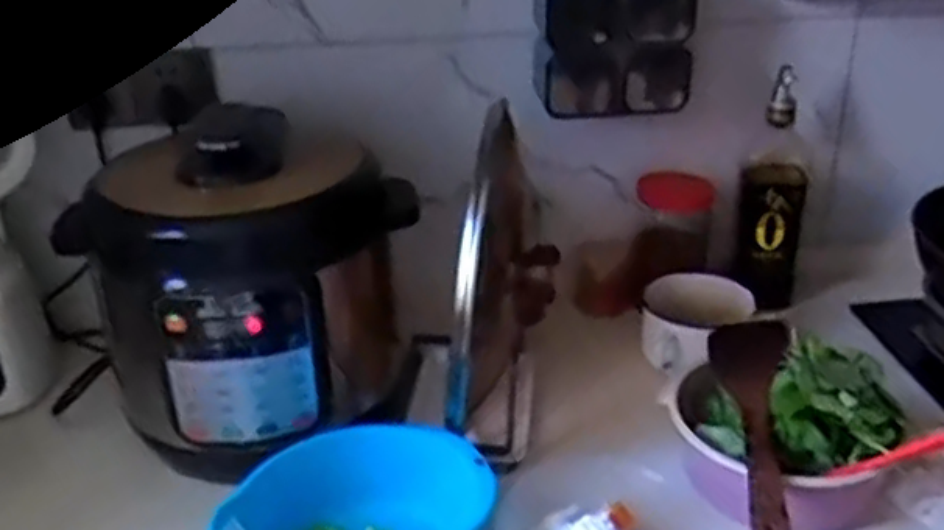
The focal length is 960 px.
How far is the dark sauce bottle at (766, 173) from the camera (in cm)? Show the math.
Edges: (783, 65), (764, 311)
Physical size ≈ 31.2 cm
Apparent size = sqrt((783 - 764)^2 + (311 - 65)^2) = 247 px
Distance from the camera = focal length * physical size / apparent size = 960 * 31.2 / 247 = 121.3 cm
